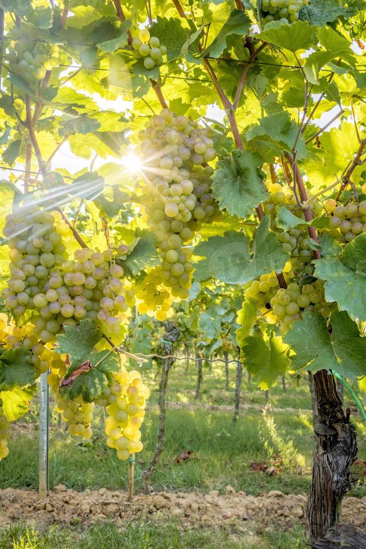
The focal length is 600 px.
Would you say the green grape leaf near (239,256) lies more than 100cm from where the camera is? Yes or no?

no

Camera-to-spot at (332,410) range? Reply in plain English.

In this image, the depth of the spot at (332,410) is roughly 96.1cm.

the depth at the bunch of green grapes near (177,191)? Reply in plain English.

The distance between the lens and the bunch of green grapes near (177,191) is 79.1cm.

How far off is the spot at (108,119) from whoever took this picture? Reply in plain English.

The range from the camera to the spot at (108,119) is 93.3cm.

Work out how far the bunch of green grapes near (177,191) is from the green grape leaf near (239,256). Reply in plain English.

The distance separating the bunch of green grapes near (177,191) and the green grape leaf near (239,256) is roughly 12.2cm.

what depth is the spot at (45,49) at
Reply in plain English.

Measured from the camera, the spot at (45,49) is 82.4cm away.

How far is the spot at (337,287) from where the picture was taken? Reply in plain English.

The spot at (337,287) is at a depth of 76.2cm.

